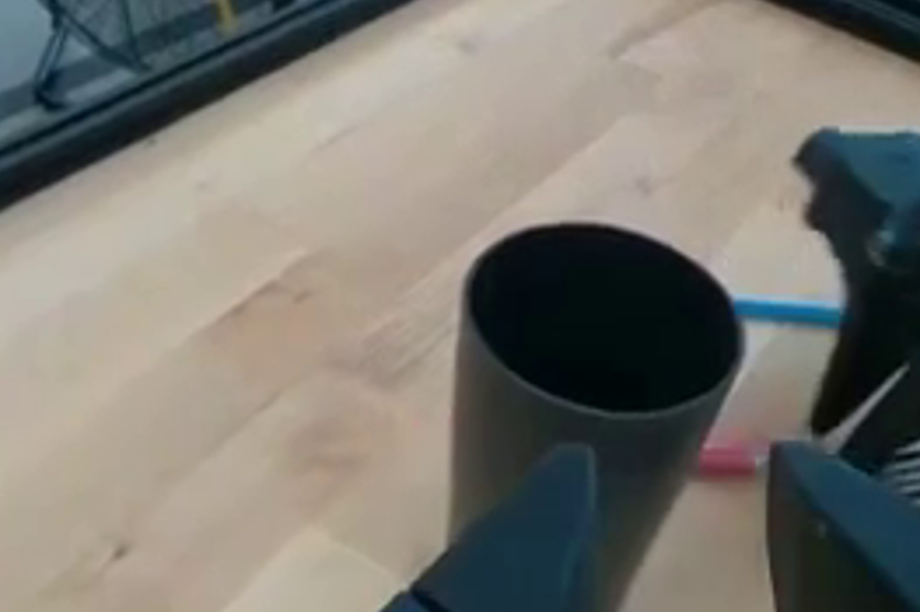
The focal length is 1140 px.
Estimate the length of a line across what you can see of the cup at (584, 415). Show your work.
Actual size ≈ 6.9 cm
Edges: (460, 353), (692, 469)
Size in the image = √((692 - 460)² + (469 - 353)²) = 259 px
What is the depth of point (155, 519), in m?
0.382
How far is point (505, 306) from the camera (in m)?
0.334
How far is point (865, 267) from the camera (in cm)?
38.5
